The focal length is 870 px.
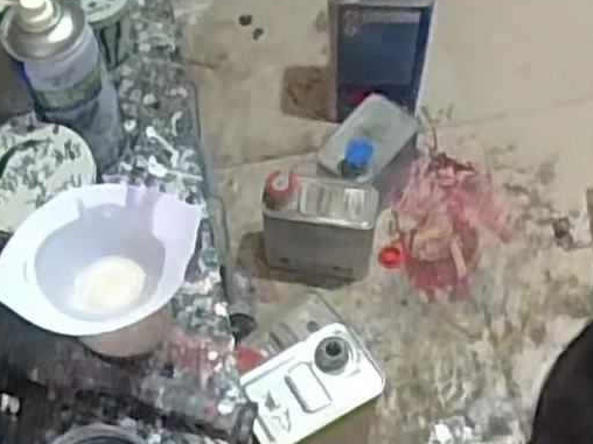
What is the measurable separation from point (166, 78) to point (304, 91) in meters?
0.779

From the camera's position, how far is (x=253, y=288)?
1376 mm

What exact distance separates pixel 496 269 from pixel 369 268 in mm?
200

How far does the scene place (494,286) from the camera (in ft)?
4.522

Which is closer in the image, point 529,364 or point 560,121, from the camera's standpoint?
point 529,364

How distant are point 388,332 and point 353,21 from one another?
1.554 feet

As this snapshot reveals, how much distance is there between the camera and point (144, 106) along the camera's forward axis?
743 millimetres

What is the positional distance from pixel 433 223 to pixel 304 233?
0.225 meters

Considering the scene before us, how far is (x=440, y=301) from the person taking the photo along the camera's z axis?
1.368m

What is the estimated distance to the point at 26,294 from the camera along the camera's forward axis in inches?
21.37

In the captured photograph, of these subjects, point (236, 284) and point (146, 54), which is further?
point (236, 284)

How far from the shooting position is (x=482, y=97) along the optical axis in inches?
58.94

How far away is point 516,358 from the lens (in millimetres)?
1319

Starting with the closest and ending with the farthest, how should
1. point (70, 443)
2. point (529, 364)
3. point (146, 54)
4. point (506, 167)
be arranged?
point (70, 443) < point (146, 54) < point (529, 364) < point (506, 167)

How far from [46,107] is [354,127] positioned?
739mm

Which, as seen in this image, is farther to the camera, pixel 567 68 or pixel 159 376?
pixel 567 68

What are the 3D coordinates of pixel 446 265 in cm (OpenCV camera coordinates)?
(23.8, 6.9, 139.1)

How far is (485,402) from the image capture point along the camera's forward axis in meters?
1.297

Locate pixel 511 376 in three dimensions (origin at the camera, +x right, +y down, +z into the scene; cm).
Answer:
(31.9, 23.1, 130.6)

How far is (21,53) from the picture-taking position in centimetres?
58.5

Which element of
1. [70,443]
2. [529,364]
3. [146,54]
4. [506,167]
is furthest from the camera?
[506,167]

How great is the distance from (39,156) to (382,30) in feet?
2.517

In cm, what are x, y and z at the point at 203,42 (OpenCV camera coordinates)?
(-16.8, -32.5, 155.7)
